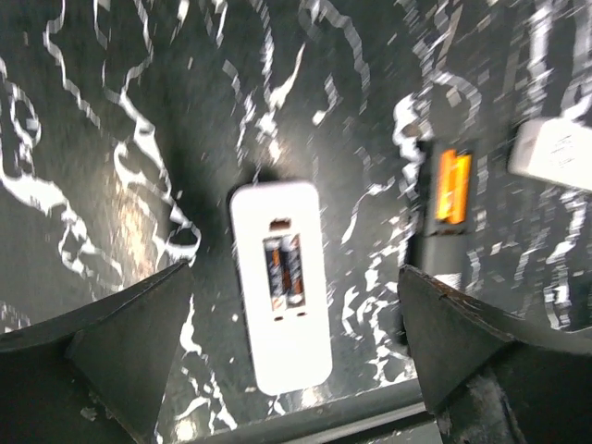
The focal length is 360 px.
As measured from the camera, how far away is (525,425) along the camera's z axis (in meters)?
0.07

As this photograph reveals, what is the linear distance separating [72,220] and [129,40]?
99 mm

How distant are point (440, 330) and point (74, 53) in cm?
20.5

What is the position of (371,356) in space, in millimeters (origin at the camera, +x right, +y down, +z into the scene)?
(53, 94, 258)

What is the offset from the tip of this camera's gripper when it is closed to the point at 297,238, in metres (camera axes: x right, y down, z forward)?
(0.002, -0.012, 0.056)

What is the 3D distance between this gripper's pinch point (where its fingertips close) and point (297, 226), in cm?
5.8

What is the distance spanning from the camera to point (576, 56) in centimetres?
24.3

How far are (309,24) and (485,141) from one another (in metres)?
0.14

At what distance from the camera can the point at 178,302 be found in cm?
13.1

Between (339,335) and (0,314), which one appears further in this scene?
(339,335)

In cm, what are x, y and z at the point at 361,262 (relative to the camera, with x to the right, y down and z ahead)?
(4.2, 2.4, 23.9)

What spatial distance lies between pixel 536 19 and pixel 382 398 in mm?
283

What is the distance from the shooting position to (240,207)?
0.20 meters

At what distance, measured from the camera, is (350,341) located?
0.823ft

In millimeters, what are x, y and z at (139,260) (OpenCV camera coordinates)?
(-91, 20, 206)

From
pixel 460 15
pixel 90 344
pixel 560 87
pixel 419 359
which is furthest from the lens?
pixel 560 87

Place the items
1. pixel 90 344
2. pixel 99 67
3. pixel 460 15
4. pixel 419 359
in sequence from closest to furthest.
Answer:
1. pixel 90 344
2. pixel 419 359
3. pixel 99 67
4. pixel 460 15

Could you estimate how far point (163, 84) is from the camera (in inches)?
7.45

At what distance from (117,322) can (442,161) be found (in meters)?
0.20

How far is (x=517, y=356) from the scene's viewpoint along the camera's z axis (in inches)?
2.71

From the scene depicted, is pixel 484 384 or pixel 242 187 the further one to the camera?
pixel 242 187

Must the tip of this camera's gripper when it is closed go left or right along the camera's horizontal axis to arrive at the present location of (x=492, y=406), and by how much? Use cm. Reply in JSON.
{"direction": "right", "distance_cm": 4.4}

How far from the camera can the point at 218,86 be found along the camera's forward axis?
0.20 meters

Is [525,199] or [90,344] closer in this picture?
[90,344]

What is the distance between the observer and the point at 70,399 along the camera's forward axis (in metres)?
0.07

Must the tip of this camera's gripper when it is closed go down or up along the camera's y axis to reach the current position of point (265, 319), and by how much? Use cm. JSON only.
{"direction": "down", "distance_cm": 3.6}

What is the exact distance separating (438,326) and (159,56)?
0.18 metres
